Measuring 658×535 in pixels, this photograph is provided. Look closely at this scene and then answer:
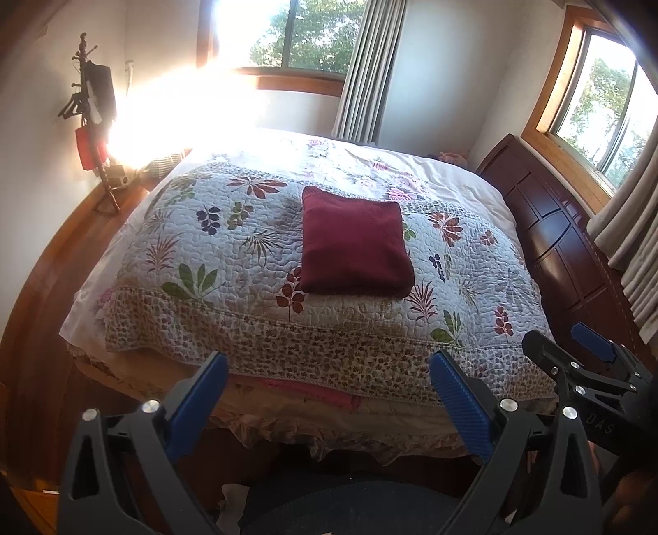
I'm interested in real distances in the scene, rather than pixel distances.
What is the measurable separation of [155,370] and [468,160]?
2722mm

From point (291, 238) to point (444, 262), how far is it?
44.0 cm

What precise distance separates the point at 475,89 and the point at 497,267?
192.9 centimetres

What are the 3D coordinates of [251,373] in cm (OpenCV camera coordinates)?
(-18.0, 21.8, 53.9)

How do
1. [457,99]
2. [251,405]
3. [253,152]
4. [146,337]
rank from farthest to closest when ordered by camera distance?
1. [457,99]
2. [253,152]
3. [251,405]
4. [146,337]

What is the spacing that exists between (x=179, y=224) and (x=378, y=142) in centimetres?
200.3

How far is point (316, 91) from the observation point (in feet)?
5.644

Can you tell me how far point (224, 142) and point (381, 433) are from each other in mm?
1711

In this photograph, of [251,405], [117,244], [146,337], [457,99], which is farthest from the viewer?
[457,99]

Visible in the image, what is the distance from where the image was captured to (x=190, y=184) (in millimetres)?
616

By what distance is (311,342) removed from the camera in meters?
0.523

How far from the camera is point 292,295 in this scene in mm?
511

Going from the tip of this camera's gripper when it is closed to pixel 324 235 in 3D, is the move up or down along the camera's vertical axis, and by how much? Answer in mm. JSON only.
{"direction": "up", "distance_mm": 128}

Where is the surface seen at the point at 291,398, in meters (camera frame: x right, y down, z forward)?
(-0.099, 0.310, 0.604)

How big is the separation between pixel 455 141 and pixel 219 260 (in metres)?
2.364

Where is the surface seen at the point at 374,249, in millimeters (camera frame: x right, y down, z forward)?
(94, -63, 520)

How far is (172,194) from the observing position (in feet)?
1.922

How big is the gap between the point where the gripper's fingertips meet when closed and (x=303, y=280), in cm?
36.7

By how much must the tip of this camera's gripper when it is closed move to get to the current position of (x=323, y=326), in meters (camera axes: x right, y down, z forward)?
(-0.012, 0.060, 0.378)

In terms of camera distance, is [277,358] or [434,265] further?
[434,265]

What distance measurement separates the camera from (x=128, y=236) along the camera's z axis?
2.426 feet

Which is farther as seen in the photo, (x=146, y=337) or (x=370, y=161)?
(x=370, y=161)

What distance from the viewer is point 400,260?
515mm

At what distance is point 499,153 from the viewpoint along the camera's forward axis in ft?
4.616

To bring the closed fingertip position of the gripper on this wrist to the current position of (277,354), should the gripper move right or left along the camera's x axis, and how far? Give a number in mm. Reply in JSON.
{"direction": "left", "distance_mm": 114}

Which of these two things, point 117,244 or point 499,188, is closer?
point 117,244

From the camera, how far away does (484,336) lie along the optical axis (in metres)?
0.591
